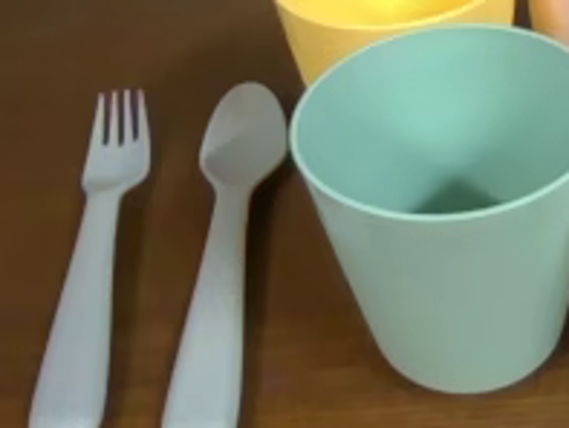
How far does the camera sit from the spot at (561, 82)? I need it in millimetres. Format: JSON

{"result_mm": 237}

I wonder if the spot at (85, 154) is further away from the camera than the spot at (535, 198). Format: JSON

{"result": true}

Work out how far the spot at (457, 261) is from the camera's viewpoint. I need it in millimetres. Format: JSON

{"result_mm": 213}

